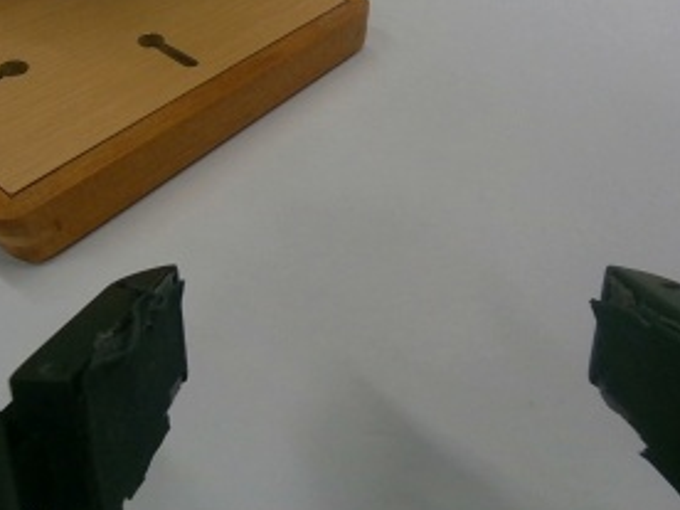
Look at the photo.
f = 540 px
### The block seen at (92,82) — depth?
180 mm, roughly.

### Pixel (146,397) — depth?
79 mm, roughly.

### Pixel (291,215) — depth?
179 mm, roughly.

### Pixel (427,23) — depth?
261 mm, roughly.

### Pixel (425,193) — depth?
190 mm, roughly.

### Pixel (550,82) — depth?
238 mm, roughly.

